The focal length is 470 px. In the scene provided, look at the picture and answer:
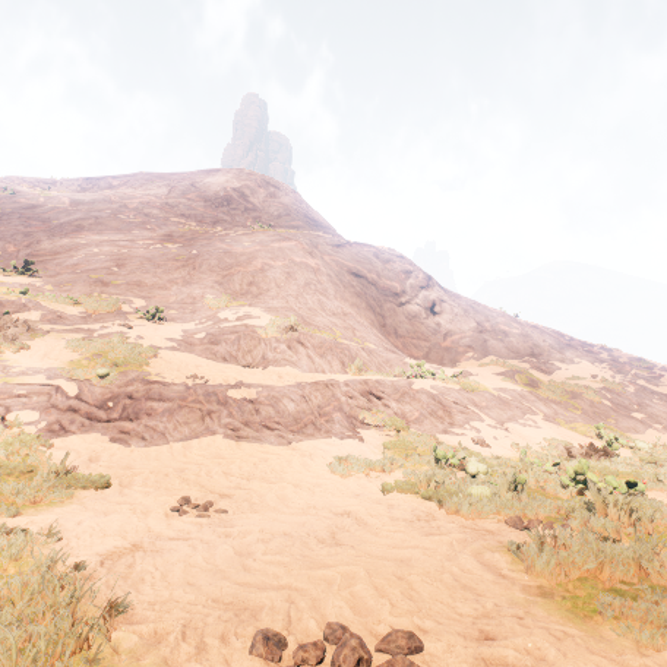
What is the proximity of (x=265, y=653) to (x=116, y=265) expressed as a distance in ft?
60.8

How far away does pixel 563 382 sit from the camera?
59.9 feet

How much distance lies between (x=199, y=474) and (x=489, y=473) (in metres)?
4.61

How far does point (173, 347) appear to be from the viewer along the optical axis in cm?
1244

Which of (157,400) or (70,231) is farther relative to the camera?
(70,231)

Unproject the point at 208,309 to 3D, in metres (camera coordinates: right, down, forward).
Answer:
(-4.18, -0.88, 15.99)

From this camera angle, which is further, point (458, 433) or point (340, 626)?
point (458, 433)

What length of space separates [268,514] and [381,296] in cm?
1878

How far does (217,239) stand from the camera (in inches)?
898

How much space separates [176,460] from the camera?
756 cm

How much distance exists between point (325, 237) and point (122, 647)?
940 inches

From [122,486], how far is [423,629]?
4.58 metres

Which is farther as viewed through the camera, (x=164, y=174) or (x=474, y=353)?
(x=164, y=174)

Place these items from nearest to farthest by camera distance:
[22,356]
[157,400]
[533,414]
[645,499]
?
[645,499]
[157,400]
[22,356]
[533,414]

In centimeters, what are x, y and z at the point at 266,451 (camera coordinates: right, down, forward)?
(-115, 203, 848)

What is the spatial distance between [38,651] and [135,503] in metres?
3.41

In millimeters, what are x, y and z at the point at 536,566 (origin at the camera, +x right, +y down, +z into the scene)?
(1524, 1731, 3578)

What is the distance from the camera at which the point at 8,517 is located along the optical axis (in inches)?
189

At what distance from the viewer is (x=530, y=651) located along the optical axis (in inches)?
101

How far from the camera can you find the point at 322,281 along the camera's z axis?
2075 cm

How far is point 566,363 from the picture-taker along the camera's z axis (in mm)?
22924

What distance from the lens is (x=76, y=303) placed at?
14598mm

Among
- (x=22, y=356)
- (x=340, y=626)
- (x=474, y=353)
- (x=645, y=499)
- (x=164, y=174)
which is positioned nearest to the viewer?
(x=340, y=626)
